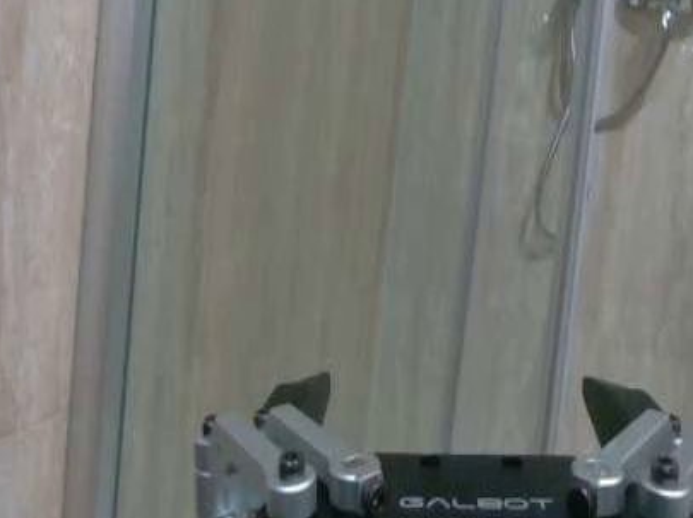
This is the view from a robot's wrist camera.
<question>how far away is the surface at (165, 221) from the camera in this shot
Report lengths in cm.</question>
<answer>Maybe 66.5 centimeters.</answer>
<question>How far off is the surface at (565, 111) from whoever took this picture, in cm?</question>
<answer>Around 115.5 centimeters.</answer>
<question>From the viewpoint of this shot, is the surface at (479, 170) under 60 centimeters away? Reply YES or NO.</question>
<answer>NO</answer>
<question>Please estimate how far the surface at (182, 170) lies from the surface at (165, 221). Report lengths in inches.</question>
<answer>It comes to 2.0 inches.</answer>
